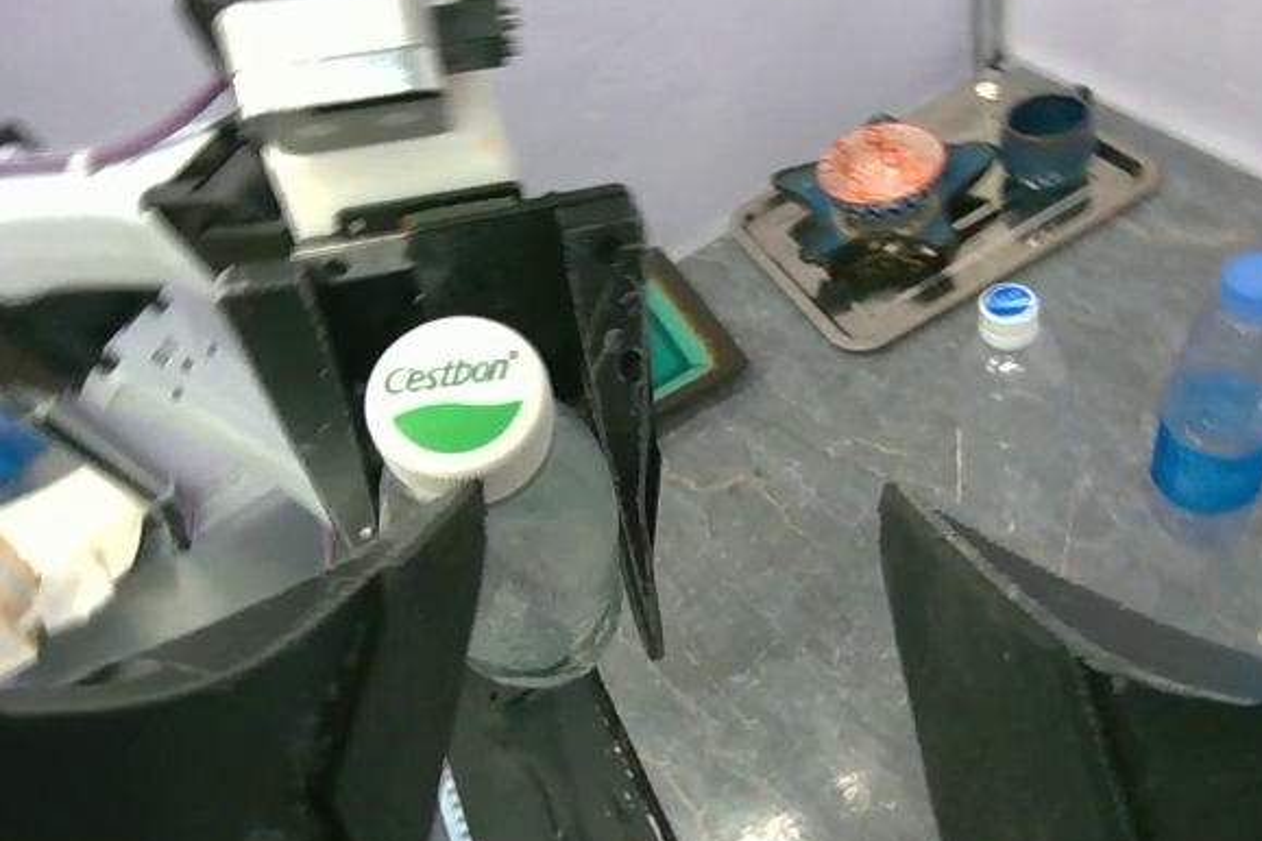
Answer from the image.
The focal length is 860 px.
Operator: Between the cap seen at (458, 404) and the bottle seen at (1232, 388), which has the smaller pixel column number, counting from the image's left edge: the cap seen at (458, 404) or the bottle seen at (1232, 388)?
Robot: the cap
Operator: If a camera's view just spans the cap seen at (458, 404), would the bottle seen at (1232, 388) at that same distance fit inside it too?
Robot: no
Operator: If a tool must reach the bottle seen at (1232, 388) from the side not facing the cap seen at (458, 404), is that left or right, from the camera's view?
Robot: right
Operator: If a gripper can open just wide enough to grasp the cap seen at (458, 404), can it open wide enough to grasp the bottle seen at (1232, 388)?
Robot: no
